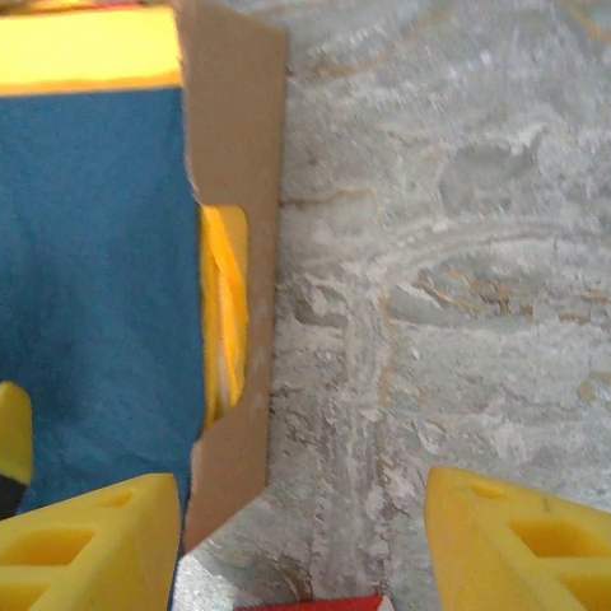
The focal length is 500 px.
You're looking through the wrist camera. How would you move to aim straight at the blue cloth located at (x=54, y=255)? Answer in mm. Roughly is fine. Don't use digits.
Left one hundred five millimetres, then up one millimetre
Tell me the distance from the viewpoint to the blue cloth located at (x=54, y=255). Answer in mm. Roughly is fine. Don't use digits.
Two hundred thirteen millimetres
